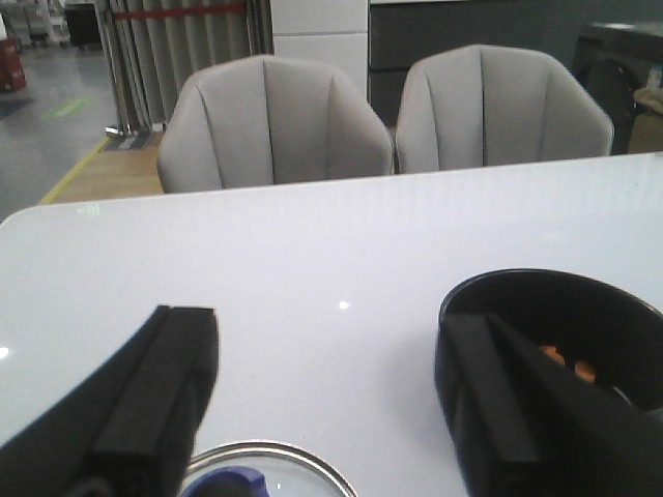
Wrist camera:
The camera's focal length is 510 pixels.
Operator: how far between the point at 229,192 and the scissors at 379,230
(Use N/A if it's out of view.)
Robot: N/A
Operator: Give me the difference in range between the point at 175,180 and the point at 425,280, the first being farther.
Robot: Estimated 408 millimeters.
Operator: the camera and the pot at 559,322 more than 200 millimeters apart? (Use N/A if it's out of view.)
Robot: yes
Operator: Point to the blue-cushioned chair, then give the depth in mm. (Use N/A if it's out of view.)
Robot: N/A
